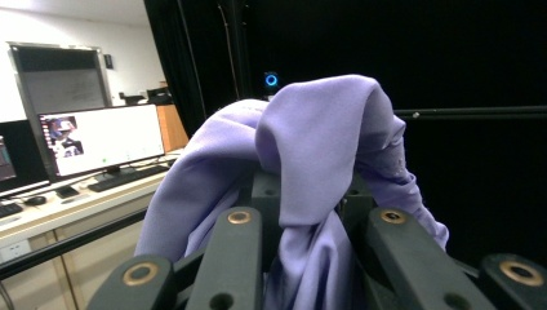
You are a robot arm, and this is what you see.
Q1. Distance of point <3, 141> from the lens?
A: 8.2 ft
B: 4.3 ft
A1. B

Q2. Distance of point <511, 125> from the lens?
A: 6.6 ft
B: 3.2 ft
C: 13.7 ft
A2. B

Q3. Distance of point <284, 153> from the lens?
A: 0.4 ft
B: 0.2 ft
C: 0.3 ft
A3. C

Q4. Distance of point <530, 159> from the lens?
A: 4.9 ft
B: 3.2 ft
C: 2.1 ft
A4. B

